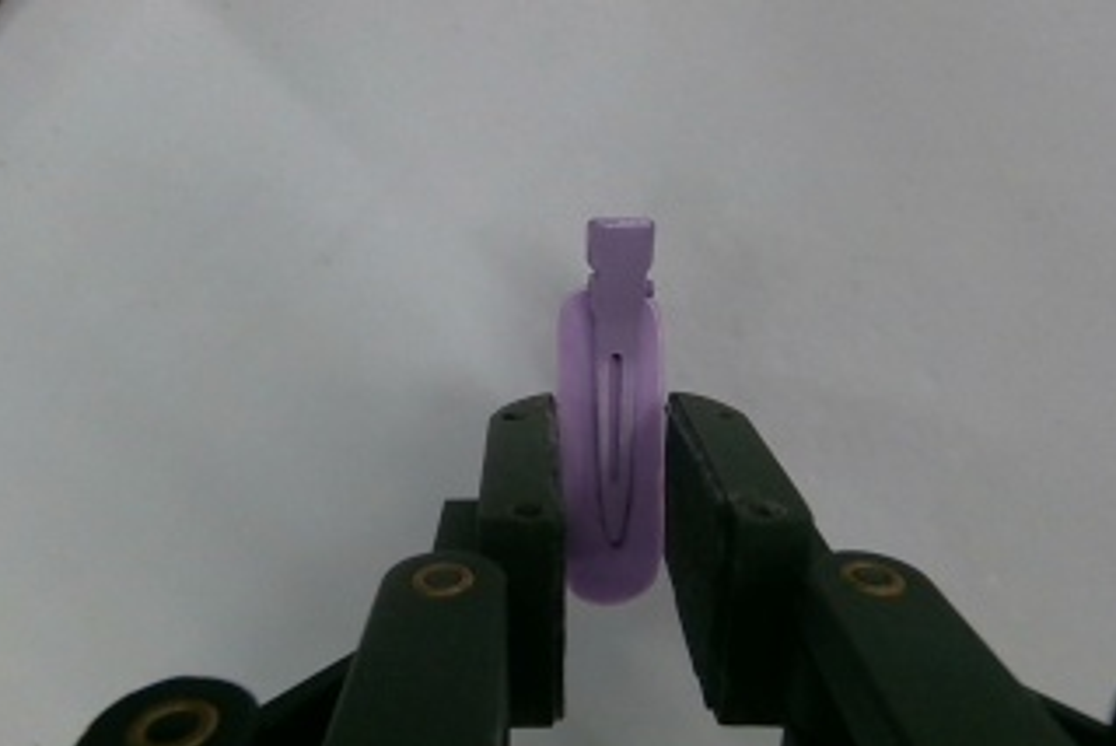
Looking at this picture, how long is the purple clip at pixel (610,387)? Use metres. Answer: approximately 0.047 metres
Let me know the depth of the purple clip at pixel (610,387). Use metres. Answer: approximately 0.094 metres
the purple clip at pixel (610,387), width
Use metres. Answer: approximately 0.013 metres
